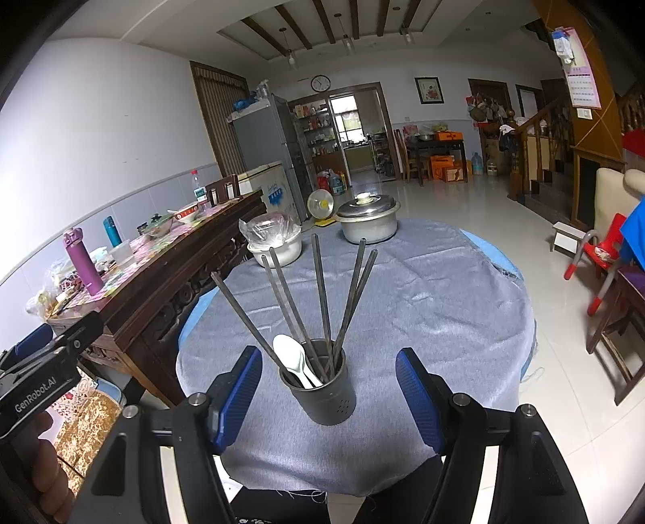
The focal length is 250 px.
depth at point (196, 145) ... 201 centimetres.
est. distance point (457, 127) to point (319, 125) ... 273 centimetres.
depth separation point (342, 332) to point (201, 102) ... 173 centimetres.
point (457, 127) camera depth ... 361 centimetres.
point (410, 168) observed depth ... 413 centimetres.
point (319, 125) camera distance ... 416 centimetres.
